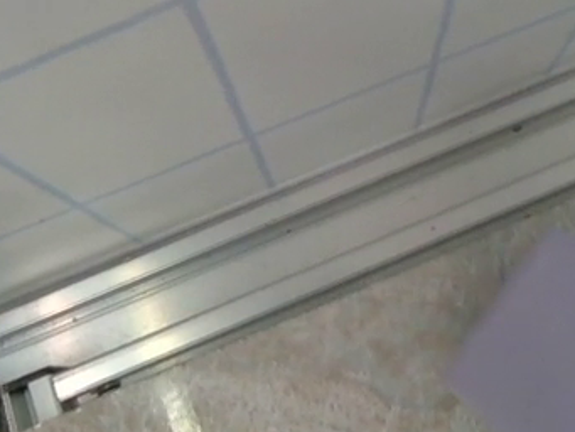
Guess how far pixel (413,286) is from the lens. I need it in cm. 24.2 cm
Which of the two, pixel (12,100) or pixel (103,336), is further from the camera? pixel (103,336)
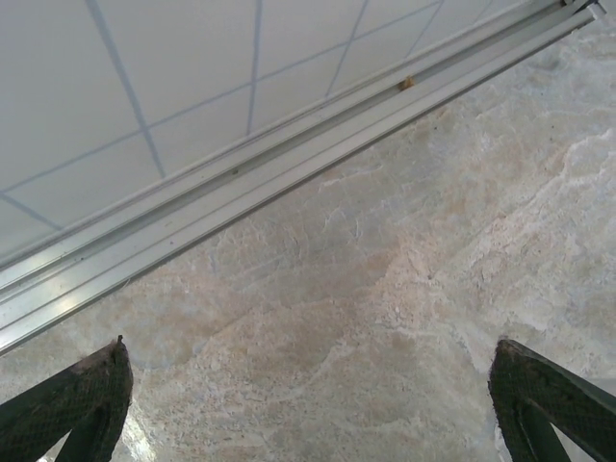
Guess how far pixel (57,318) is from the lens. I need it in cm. 19.0 cm
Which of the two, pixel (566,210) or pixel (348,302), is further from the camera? pixel (566,210)
